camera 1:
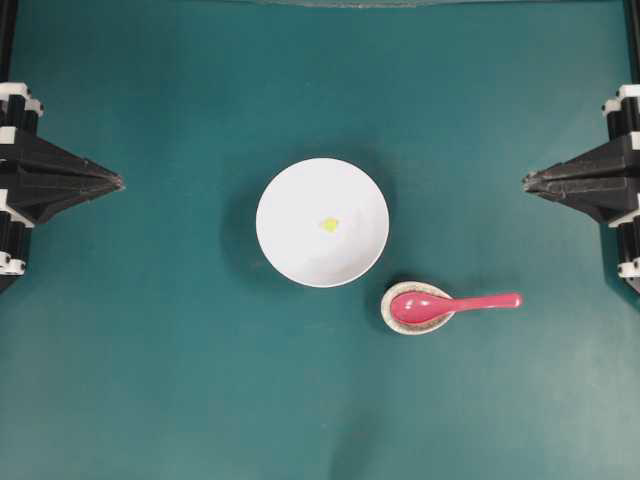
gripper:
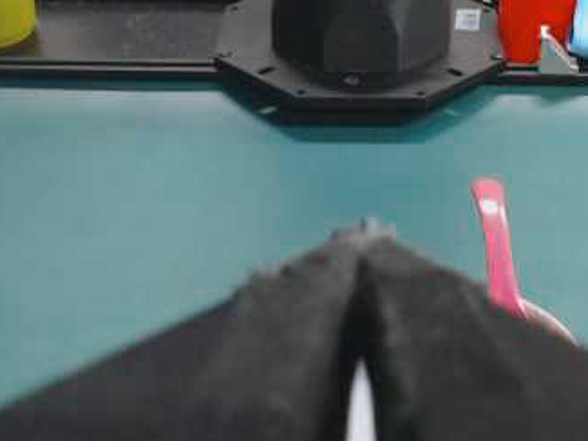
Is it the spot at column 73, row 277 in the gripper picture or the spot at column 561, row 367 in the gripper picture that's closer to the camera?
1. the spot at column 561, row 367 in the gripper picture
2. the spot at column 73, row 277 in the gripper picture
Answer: 1
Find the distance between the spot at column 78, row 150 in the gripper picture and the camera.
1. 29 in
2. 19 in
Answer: 1
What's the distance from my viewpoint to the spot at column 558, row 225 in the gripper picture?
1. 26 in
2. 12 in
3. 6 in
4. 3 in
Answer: 1
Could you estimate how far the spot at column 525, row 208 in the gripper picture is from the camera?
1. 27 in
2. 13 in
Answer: 1
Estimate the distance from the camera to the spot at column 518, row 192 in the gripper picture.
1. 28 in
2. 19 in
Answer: 1
